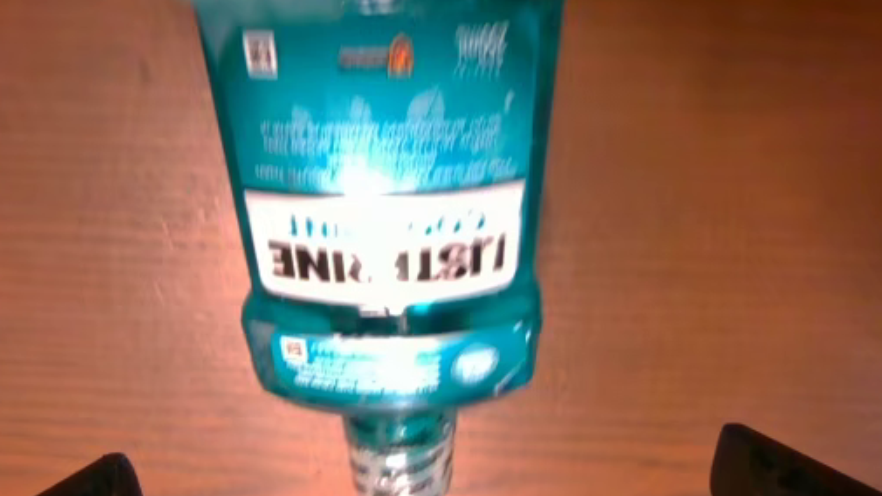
**Question:** Scanning the photo from top to bottom, do you reach the label located at x=388, y=252 before the bottle located at x=381, y=67?
**Answer:** no

**Question:** Cropping slivers off the image's lower edge, which object is lost sooner, the bottle located at x=381, y=67 or the label located at x=388, y=252?
**Answer:** the label

